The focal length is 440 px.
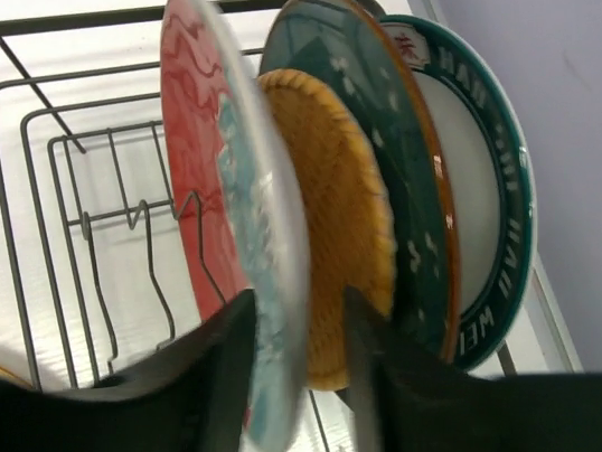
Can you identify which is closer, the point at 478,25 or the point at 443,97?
the point at 443,97

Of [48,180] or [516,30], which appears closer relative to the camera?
[48,180]

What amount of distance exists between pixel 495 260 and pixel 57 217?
288 mm

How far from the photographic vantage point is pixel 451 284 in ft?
0.475

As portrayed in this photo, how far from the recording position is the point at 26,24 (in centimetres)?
23.1

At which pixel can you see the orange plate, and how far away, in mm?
(340, 226), 202 mm

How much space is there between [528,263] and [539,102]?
27.3 centimetres

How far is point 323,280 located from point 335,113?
0.265ft

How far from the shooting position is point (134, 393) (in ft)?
0.212

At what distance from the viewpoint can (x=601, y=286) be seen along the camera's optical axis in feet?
1.195

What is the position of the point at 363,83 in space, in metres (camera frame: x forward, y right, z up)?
(0.176, 0.025, 0.056)

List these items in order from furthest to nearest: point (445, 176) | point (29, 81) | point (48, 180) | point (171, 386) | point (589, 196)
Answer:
point (589, 196), point (48, 180), point (29, 81), point (445, 176), point (171, 386)

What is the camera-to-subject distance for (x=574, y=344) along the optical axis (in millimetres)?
397

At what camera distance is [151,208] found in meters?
0.331

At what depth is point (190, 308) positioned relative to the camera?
317 millimetres

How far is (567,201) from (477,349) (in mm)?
253

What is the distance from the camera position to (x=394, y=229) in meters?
0.177

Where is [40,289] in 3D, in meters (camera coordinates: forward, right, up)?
(0.303, -0.177, -0.043)
